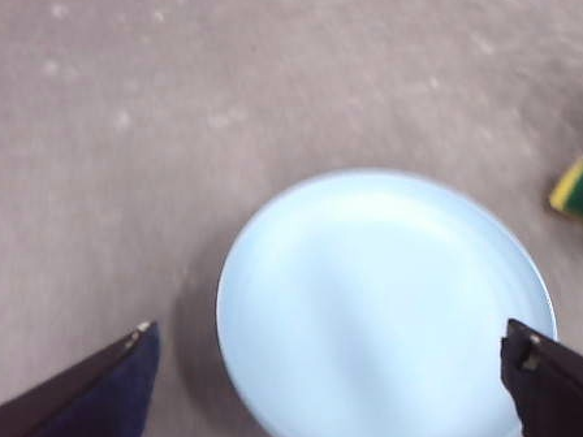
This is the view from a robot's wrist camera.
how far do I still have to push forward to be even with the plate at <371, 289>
22.5 centimetres.
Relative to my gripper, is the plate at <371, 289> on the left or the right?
Right.
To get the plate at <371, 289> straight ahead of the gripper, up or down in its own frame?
Down.
